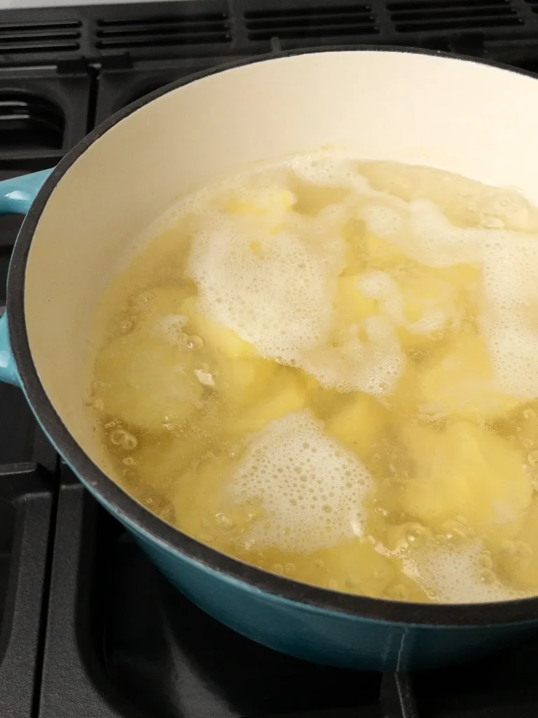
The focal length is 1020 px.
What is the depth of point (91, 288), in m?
0.478
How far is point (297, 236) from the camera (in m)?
0.511
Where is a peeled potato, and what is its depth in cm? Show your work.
Pixel: (466, 478)
Edges: (404, 438), (527, 505)
Size in pixels = √((527 - 404)² + (505 - 438)²) = 140 px
Real size ≈ 5.8 cm
Depth = focal length × real size / size in pixels = 1020 × 5.8 / 140 = 42.3 cm
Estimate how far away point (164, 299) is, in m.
0.484
